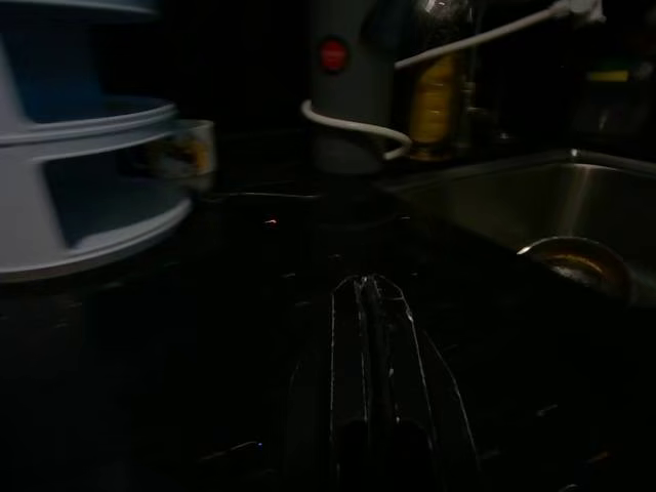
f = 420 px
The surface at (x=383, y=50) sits 52cm from the camera.
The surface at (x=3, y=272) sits 32cm from the camera.
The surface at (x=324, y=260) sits 36cm from the camera.
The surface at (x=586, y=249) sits 64cm from the camera.
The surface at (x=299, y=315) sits 29cm from the camera.
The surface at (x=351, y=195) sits 51cm from the camera.
